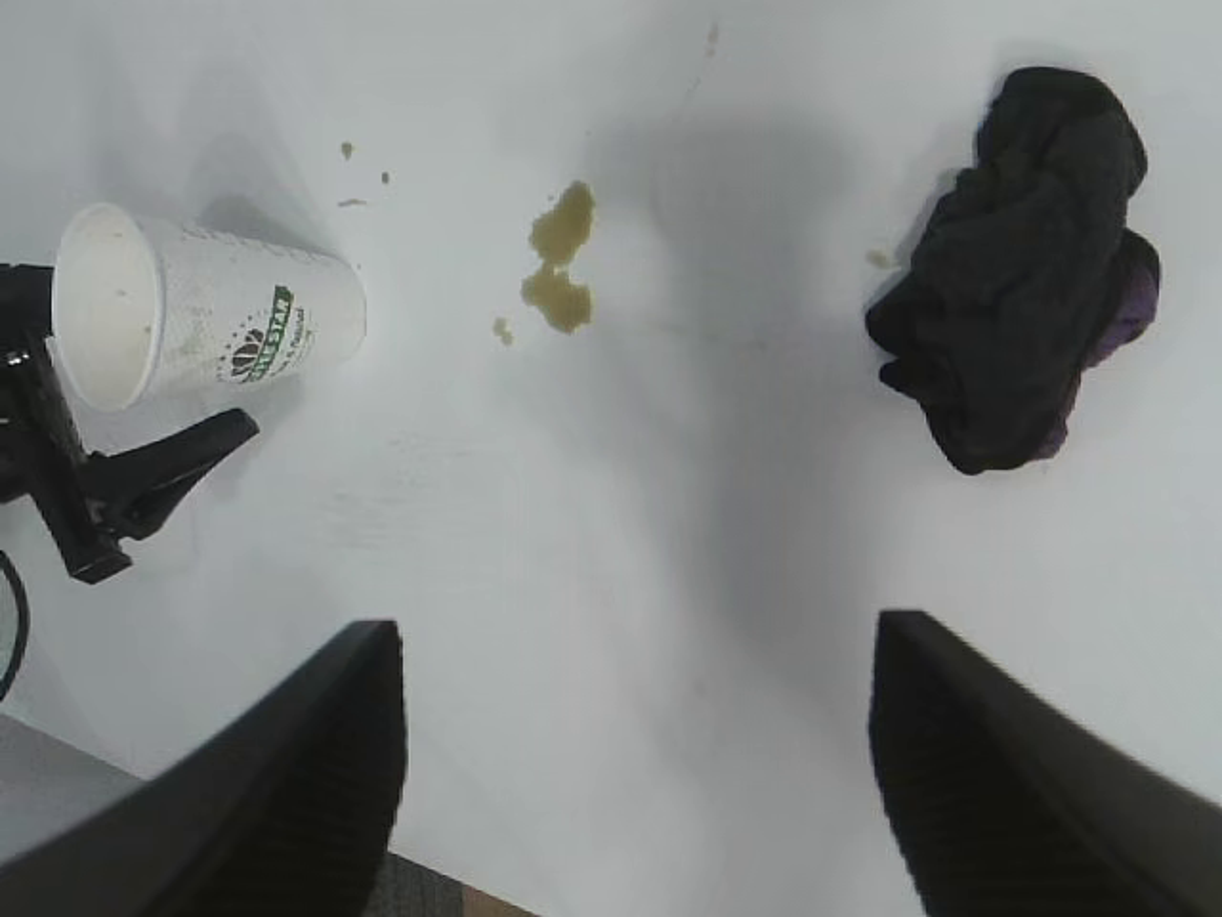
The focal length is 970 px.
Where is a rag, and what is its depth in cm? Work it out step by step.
Pixel: (1012, 268)
Endpoints: (930, 217), (1134, 337)
Size in the image = sqrt((1134 - 930)**2 + (337 - 217)**2) = 237 px
Actual size ~ 6.6 cm
Depth = focal length * actual size / size in the image = 970 * 6.6 / 237 = 27.0 cm
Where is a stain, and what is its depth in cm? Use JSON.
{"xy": [558, 258], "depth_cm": 41.3}
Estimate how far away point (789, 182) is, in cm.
35.2
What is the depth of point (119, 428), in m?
0.613
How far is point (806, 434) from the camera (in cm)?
35.3
